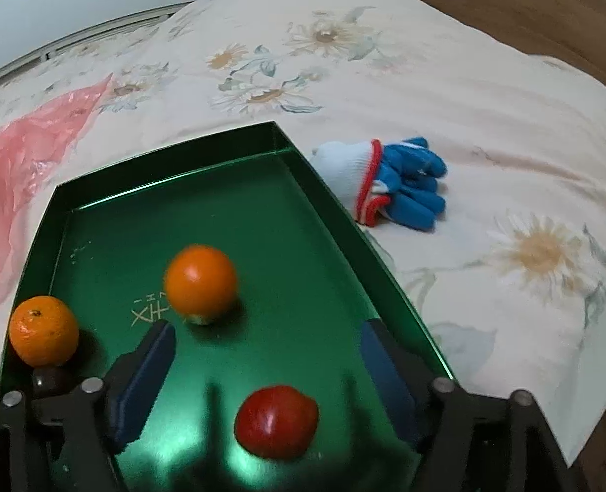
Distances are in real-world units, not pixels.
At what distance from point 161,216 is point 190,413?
0.156 metres

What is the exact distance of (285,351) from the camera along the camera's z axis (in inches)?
5.85

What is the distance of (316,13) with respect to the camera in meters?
0.470

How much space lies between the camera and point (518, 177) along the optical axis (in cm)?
23.1

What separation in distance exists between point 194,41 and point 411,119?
0.540 meters

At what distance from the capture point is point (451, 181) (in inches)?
9.65

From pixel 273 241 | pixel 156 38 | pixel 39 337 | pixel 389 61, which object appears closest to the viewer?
pixel 39 337

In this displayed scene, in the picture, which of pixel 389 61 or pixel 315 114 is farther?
pixel 389 61

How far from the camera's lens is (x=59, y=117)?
1.158 feet

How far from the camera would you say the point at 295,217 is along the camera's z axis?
0.712 ft

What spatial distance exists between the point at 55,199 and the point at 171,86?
0.310 meters

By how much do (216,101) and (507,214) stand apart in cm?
36.3

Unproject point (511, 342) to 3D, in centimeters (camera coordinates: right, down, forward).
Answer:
(12.5, 5.6, 14.3)

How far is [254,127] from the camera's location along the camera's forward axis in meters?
0.260

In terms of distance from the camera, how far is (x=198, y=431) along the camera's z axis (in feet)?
0.386

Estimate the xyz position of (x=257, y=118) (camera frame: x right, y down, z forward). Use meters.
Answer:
(-0.049, -0.144, 0.320)

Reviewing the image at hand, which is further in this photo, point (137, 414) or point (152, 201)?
point (152, 201)

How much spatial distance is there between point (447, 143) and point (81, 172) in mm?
391

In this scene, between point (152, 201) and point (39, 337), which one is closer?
point (39, 337)

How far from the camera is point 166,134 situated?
308 mm

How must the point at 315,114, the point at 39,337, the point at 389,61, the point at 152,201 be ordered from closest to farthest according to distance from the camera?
the point at 39,337 < the point at 152,201 < the point at 315,114 < the point at 389,61

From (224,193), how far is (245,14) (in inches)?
21.93

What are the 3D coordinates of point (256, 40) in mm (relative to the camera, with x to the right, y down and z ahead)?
(-76, -386, 471)
